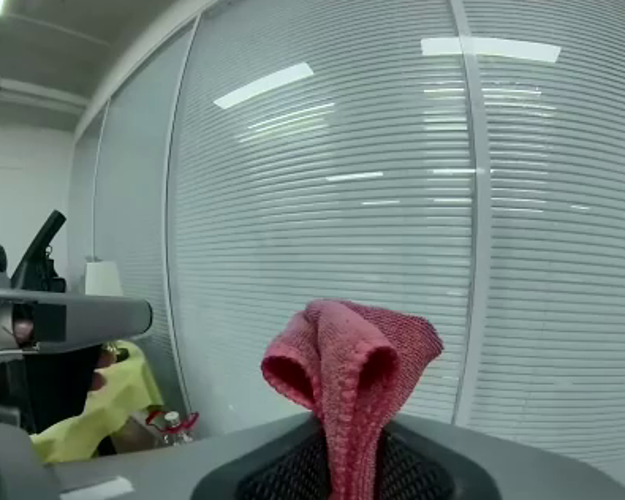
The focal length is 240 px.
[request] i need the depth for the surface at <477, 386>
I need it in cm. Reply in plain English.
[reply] From where the picture was taken, the surface at <477, 386> is about 45.1 cm away.
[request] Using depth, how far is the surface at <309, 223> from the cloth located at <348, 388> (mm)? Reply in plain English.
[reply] Between the surface at <309, 223> and the cloth located at <348, 388>, the distance is 637 mm.
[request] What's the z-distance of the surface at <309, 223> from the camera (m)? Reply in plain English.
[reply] The z-distance from the camera to the surface at <309, 223> is 0.693 m.
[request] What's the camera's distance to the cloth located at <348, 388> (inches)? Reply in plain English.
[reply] The depth of the cloth located at <348, 388> is 2.7 in.
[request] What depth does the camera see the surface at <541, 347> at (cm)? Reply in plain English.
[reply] The depth of the surface at <541, 347> is 38.7 cm.
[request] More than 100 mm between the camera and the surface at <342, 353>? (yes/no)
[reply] no
